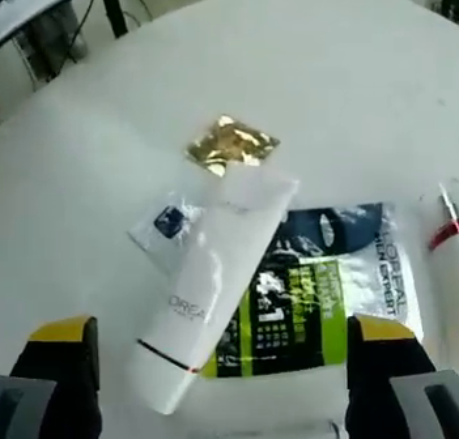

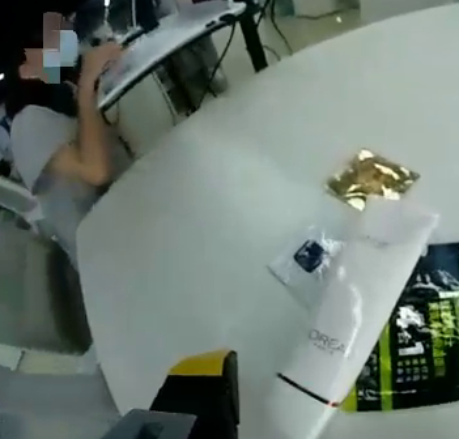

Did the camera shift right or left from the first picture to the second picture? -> left
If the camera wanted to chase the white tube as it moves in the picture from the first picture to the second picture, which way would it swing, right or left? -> right
